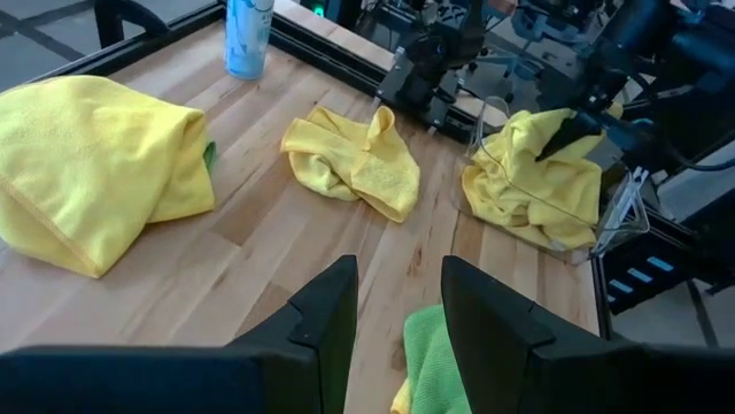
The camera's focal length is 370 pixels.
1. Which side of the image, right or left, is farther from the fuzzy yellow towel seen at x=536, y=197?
left
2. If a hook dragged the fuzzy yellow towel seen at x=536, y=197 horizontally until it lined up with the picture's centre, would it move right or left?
left
